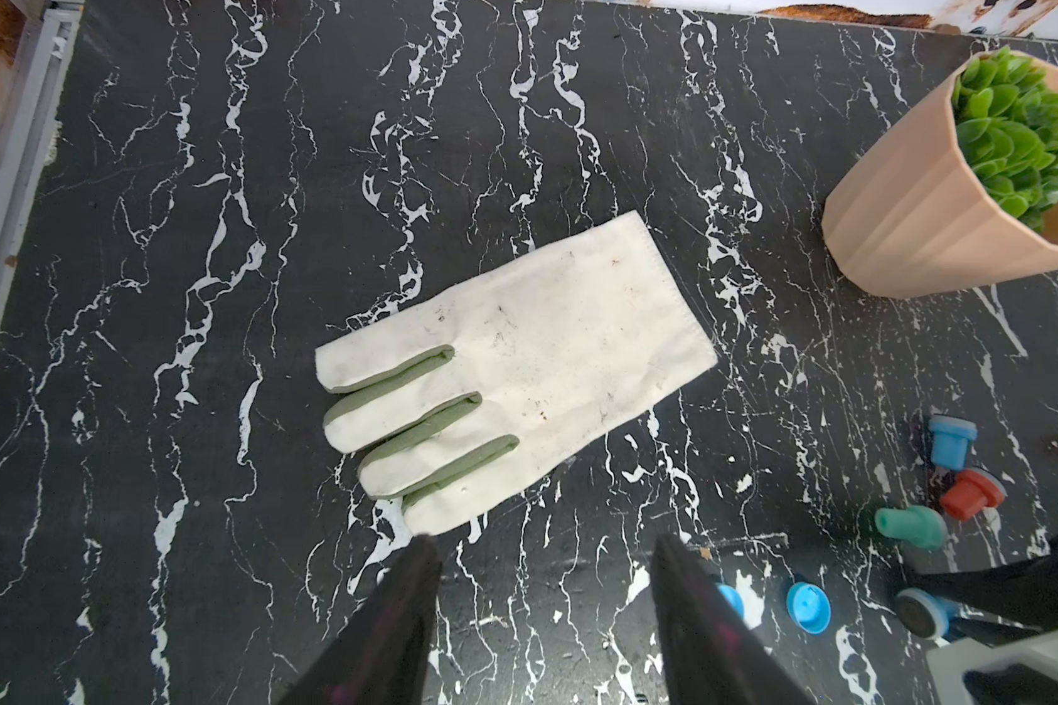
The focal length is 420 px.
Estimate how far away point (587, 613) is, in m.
0.262
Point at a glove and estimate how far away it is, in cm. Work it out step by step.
Location: (534, 355)
Opposite edges: (352, 454), (683, 298)
Apparent size = √((683 − 352)² + (454 − 298)²) = 366 px
Actual size ≈ 25.1 cm
Distance = focal length × actual size / apparent size = 420 × 25.1 / 366 = 28.8 cm
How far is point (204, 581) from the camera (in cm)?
23.9
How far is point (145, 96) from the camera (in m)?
0.307
